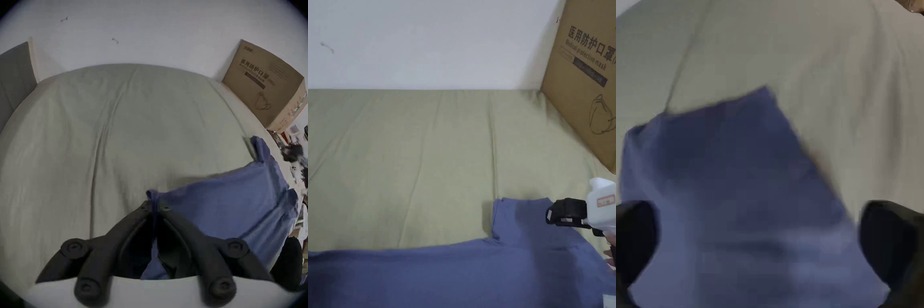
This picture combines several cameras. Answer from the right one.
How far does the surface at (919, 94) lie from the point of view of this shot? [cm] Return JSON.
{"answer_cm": 15.7}
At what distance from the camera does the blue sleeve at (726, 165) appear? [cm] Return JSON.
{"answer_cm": 17.7}
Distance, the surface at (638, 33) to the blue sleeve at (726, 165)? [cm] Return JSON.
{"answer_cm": 44.8}
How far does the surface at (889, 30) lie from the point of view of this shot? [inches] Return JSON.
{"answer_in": 7.2}
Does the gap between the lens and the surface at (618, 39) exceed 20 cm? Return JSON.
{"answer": true}
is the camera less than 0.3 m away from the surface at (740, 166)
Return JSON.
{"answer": true}
